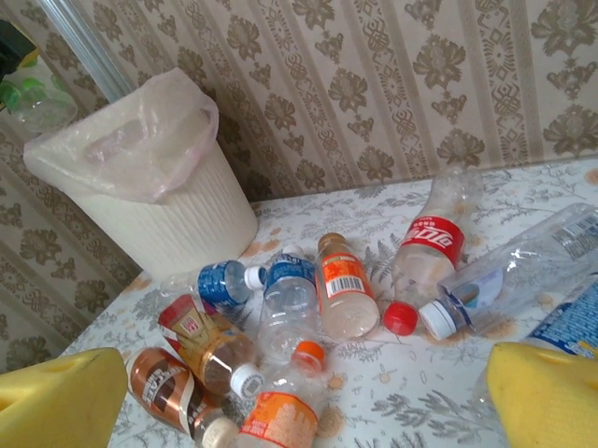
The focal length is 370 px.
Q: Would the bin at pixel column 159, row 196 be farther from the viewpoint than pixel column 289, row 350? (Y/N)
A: Y
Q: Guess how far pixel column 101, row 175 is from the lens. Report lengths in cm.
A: 47.6 cm
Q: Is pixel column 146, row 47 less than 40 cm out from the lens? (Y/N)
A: N
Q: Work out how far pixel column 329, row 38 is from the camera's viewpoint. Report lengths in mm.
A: 534 mm
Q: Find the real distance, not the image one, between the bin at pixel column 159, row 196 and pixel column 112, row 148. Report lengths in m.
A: 0.085 m
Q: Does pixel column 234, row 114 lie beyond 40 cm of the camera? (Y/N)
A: Y
